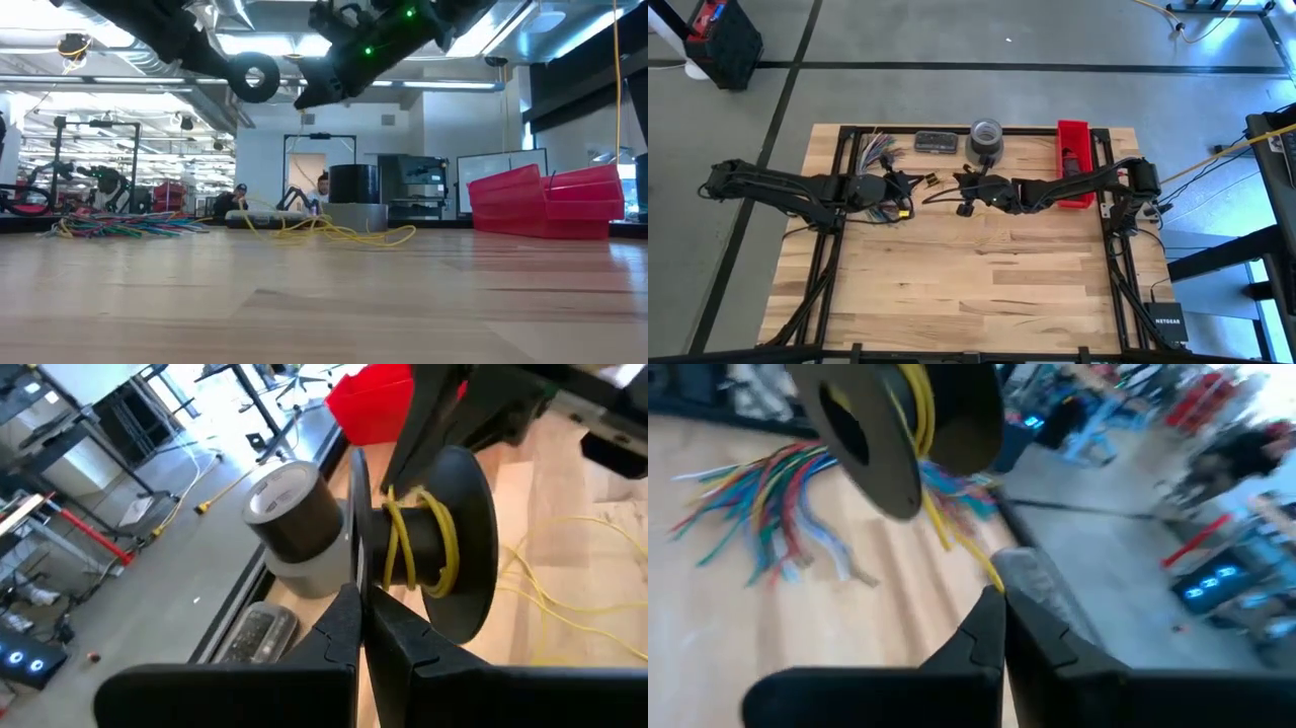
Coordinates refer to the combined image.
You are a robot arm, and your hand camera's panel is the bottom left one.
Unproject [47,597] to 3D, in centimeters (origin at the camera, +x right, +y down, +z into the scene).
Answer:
(-238.3, 40.7, 276.1)

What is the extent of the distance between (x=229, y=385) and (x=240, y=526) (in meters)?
2.136

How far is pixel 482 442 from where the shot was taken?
7.20 inches

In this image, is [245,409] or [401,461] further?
[245,409]

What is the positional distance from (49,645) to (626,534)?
115.18 inches

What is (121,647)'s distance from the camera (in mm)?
1980

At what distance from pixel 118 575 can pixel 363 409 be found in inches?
111.67

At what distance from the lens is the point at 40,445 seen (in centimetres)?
245.1

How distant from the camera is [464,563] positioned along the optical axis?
0.109m

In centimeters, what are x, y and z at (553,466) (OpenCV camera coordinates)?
(27.1, -9.9, 38.9)

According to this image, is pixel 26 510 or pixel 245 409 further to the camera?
pixel 245 409

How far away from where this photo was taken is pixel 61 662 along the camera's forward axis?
2148 mm

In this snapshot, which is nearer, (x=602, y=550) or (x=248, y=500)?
(x=602, y=550)

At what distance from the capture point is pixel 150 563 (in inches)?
101.48

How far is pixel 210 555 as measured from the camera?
2242mm

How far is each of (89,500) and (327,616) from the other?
4.011 meters

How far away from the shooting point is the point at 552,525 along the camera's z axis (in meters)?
0.338
